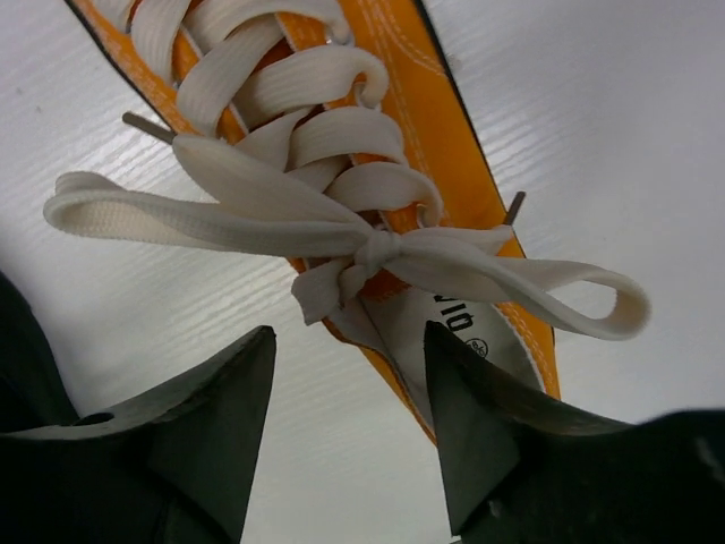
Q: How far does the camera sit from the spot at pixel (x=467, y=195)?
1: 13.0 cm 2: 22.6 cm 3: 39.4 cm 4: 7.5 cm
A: 1
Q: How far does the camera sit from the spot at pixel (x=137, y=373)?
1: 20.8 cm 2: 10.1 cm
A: 1
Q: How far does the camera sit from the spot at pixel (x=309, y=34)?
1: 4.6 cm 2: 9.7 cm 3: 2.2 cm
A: 2
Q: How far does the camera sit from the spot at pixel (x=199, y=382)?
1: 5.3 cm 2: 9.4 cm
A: 2
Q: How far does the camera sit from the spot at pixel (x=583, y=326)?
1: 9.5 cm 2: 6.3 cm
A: 1
